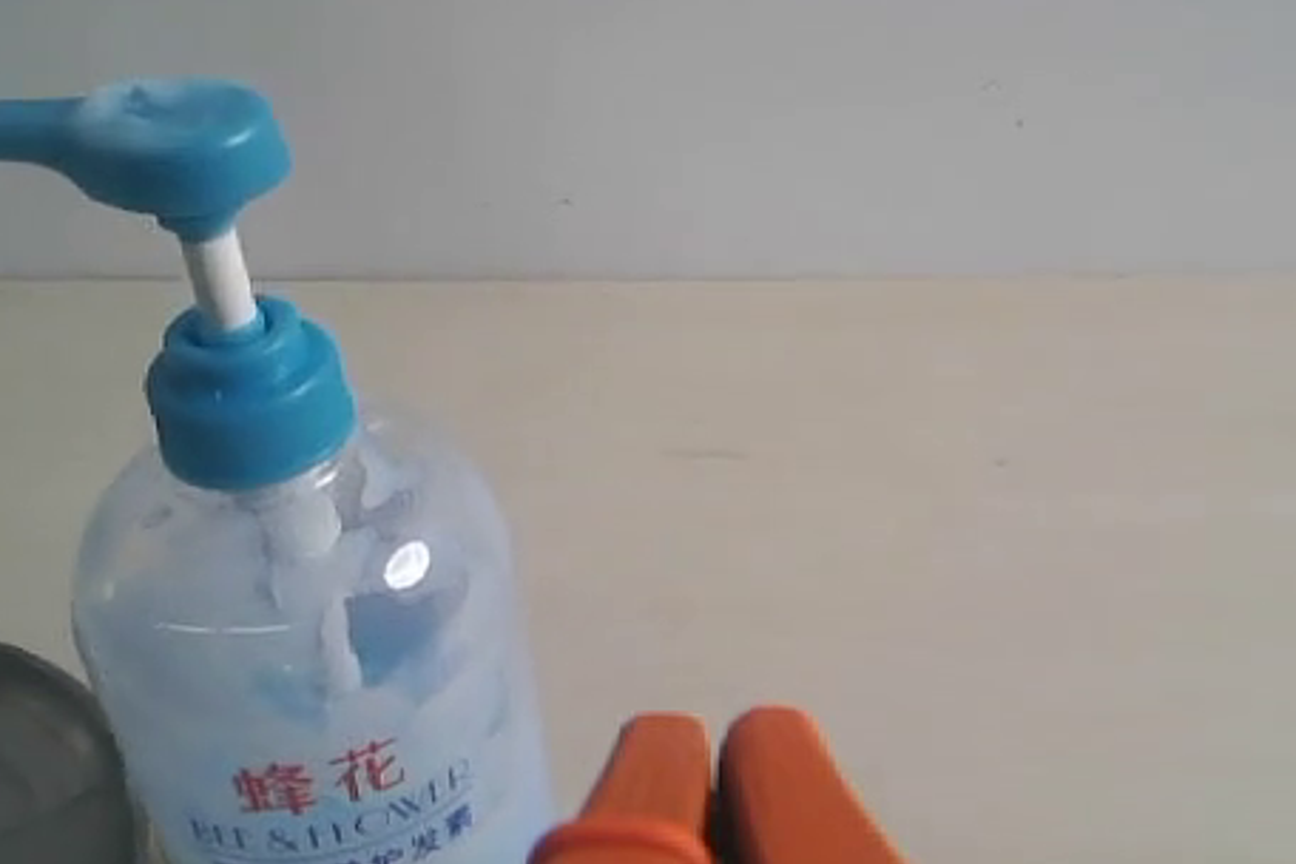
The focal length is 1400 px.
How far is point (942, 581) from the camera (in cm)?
51.1
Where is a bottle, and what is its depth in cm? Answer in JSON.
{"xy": [322, 711], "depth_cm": 25.9}
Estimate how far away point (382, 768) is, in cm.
27.0
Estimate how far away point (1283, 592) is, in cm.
49.8
